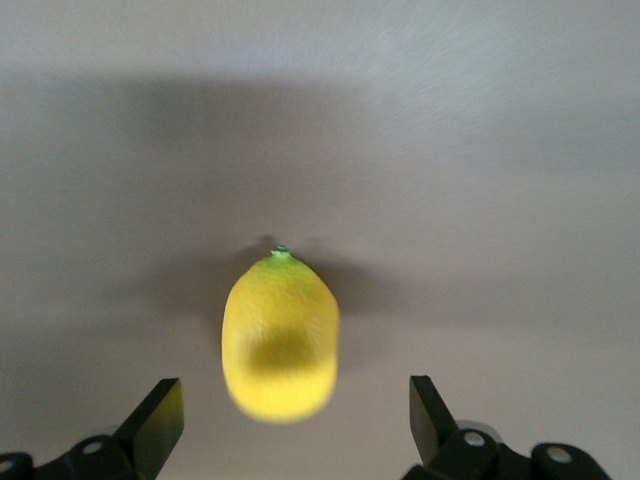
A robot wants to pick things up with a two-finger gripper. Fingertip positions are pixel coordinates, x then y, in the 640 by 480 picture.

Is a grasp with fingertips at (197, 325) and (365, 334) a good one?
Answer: Yes

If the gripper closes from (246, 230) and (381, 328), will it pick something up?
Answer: No

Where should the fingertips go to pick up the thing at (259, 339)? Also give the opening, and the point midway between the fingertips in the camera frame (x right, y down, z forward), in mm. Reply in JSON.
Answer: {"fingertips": [[206, 333], [356, 330]], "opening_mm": 79, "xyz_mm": [-22, 48, 203]}

